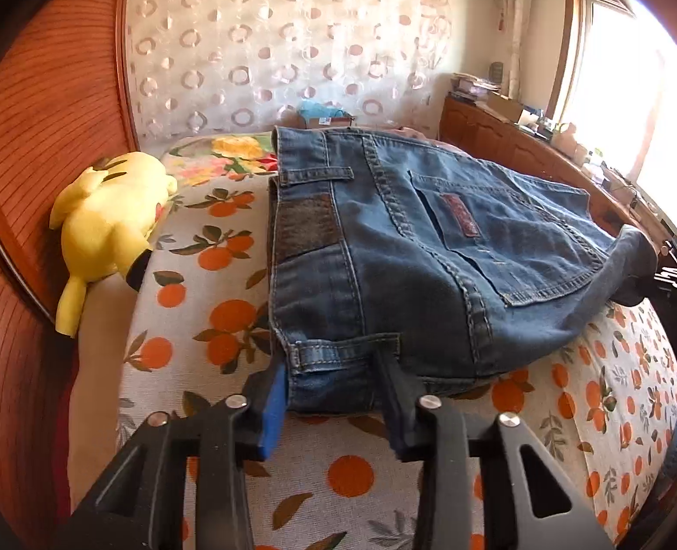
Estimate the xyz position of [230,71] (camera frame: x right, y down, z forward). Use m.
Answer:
(-0.674, -1.308, 1.252)

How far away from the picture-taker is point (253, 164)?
81.5 cm

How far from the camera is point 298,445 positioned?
103 mm

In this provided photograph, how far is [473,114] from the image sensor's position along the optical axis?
1.52m

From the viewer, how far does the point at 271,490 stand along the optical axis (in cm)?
8.6

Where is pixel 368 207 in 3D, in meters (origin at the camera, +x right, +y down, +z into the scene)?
(0.020, -0.045, 0.175)

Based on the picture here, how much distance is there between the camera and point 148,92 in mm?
1122

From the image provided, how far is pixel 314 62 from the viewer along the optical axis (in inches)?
53.87

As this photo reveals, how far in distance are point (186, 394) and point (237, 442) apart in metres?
0.07

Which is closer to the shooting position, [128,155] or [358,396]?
[358,396]

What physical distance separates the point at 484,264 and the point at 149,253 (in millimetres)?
406

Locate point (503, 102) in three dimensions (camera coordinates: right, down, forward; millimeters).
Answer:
(1107, -1174, 1276)

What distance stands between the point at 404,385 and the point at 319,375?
37mm

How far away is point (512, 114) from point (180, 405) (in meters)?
2.00

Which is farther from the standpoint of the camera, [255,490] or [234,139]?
[234,139]

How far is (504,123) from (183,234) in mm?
1895

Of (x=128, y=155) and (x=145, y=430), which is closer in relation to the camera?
(x=145, y=430)

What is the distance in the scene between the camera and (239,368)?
12.3cm

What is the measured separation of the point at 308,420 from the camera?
112 millimetres

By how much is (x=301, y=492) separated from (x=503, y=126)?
77.17 inches

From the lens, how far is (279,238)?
155mm

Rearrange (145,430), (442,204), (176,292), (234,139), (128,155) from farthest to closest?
(234,139), (128,155), (442,204), (176,292), (145,430)

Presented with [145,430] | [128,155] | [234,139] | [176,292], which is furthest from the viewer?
[234,139]
